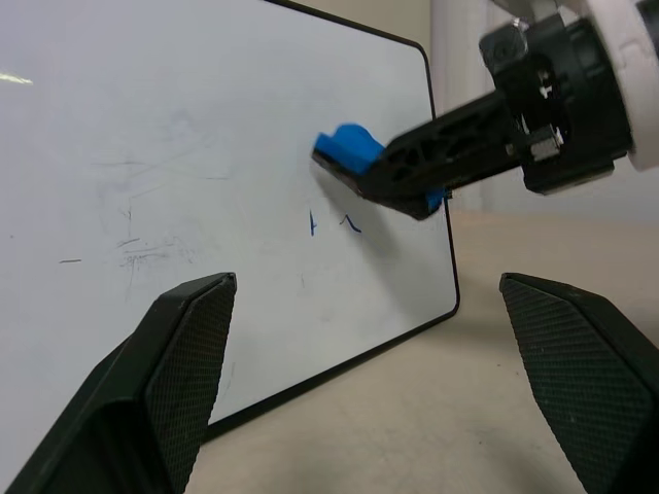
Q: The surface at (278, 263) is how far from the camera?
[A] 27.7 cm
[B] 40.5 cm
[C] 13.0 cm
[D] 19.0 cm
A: [D]
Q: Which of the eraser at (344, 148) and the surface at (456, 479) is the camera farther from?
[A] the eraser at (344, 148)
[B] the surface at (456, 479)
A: [A]
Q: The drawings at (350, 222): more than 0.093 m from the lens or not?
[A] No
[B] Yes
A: [B]
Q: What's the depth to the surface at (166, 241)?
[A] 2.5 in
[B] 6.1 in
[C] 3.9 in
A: [B]
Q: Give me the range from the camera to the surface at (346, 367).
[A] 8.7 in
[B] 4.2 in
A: [A]
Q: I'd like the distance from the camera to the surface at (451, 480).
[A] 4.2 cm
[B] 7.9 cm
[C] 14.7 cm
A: [C]
